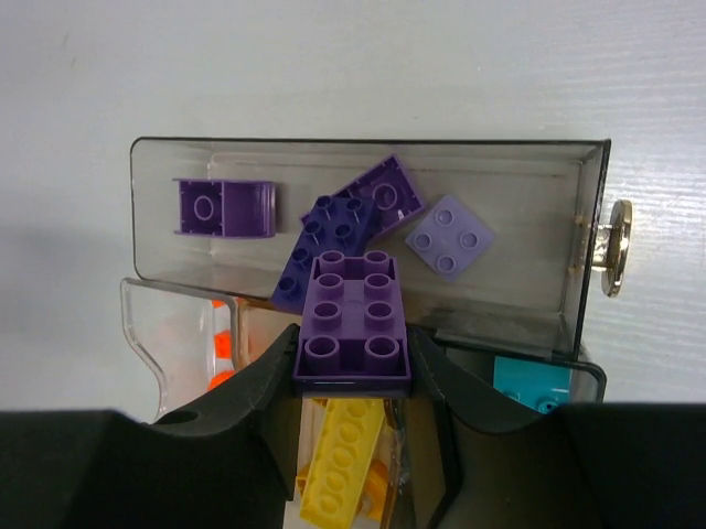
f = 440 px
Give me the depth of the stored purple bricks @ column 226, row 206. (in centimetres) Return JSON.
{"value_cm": 23.1}
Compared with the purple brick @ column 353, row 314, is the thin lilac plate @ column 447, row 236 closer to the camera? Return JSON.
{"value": false}
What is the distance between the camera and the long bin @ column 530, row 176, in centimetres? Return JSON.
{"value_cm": 21.2}
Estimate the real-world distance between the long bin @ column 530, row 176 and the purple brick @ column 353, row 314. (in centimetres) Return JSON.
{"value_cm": 12.7}
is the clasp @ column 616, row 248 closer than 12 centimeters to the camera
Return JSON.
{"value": false}
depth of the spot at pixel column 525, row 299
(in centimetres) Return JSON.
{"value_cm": 22.1}
